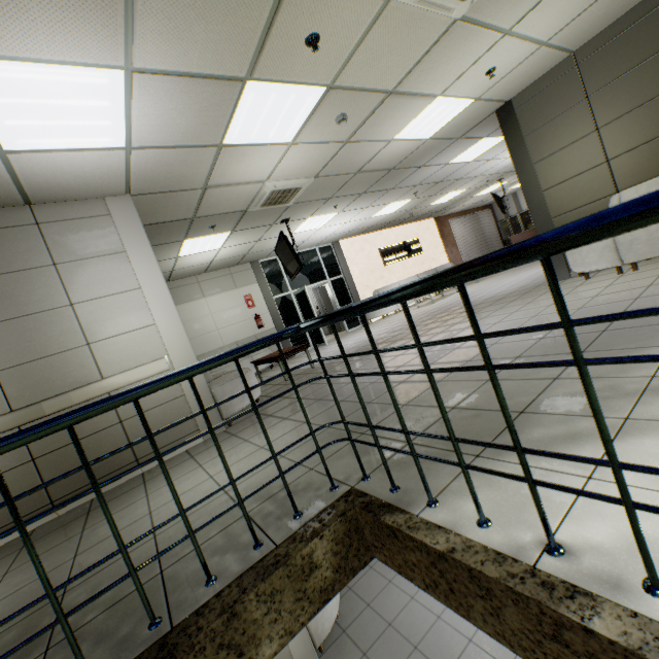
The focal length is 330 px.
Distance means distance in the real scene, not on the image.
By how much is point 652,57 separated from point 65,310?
8.03 meters

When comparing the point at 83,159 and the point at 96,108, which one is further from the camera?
the point at 83,159

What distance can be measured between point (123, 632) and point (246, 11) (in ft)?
12.6

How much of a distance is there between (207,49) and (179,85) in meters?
0.42

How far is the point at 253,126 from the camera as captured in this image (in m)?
3.81

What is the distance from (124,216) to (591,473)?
5037 mm

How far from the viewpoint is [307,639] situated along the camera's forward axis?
4.56 metres

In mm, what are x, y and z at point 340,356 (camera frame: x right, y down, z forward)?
(56, 141, 1700)

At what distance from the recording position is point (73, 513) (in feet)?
10.9

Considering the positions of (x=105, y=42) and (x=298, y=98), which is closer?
(x=105, y=42)

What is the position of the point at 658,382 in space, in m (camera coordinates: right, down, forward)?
(1.77, 0.29, 1.78)

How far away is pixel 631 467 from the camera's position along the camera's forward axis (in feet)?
2.68

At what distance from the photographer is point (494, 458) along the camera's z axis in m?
1.66

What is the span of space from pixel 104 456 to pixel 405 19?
419 cm

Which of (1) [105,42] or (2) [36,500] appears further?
(2) [36,500]

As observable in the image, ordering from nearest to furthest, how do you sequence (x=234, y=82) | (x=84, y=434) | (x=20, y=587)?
(x=20, y=587) < (x=234, y=82) < (x=84, y=434)

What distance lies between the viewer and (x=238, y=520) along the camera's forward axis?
6.57 ft

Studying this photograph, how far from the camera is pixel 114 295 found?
401 centimetres

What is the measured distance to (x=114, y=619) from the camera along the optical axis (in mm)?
1545

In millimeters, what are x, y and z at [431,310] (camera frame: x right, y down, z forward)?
(2796, -520, 8992)

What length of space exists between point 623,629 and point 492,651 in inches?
180

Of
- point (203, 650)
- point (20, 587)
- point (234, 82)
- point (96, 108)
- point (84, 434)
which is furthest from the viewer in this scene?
point (84, 434)

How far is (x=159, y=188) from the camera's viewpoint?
435 cm
